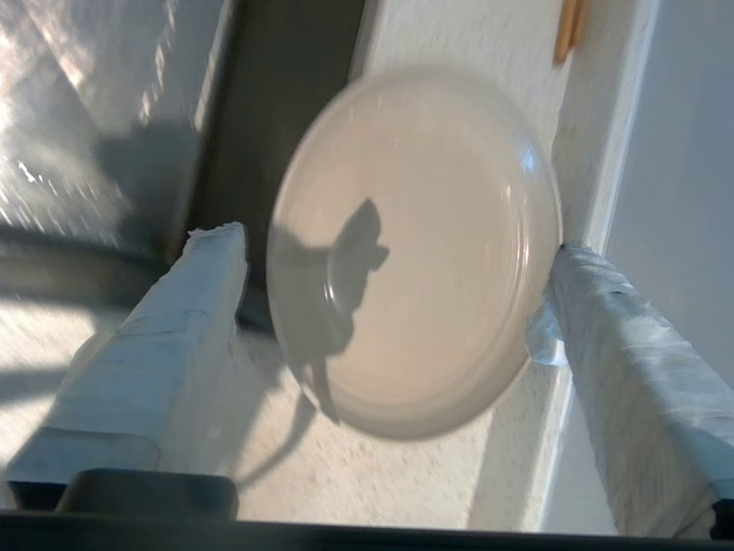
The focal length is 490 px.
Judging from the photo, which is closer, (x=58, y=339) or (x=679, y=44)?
(x=58, y=339)

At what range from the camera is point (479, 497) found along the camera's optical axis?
1.102 ft

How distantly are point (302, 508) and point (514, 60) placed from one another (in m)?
0.294

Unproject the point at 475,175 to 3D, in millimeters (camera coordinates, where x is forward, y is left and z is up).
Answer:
(290, -63, 58)

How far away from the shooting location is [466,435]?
330mm

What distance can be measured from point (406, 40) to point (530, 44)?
0.330ft

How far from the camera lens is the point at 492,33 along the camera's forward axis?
0.974 feet

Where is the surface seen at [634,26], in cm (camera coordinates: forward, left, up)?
(32.3, -17.3, 16.2)

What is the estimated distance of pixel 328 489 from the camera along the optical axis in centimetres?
27.0

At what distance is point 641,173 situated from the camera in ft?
1.089

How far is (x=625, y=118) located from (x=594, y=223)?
0.072m

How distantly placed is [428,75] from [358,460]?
21.8 centimetres

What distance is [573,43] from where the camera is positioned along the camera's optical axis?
33.8 cm

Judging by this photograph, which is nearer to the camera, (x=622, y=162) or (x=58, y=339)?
(x=58, y=339)

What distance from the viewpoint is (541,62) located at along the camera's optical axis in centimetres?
32.5

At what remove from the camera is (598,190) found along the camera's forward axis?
0.323 metres

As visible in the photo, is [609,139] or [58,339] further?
[609,139]

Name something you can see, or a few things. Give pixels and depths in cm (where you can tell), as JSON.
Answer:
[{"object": "cream-white dish", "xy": [414, 252]}, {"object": "tabletop", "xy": [381, 489], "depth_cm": 28.9}]
